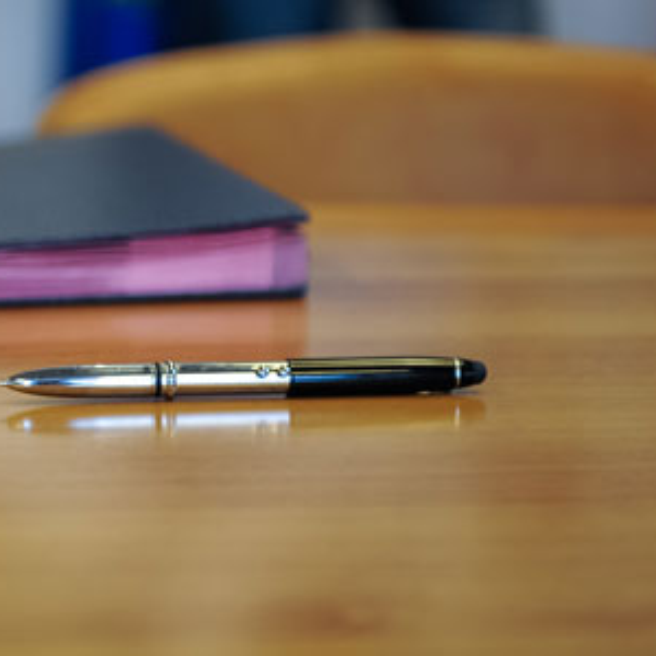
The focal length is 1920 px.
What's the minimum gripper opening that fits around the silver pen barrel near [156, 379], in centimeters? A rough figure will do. roughly 1 centimeter
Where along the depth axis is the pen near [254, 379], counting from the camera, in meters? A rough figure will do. roughly 0.54 meters
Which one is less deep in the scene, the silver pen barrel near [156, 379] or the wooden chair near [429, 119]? the silver pen barrel
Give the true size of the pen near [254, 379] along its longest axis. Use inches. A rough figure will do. roughly 5 inches
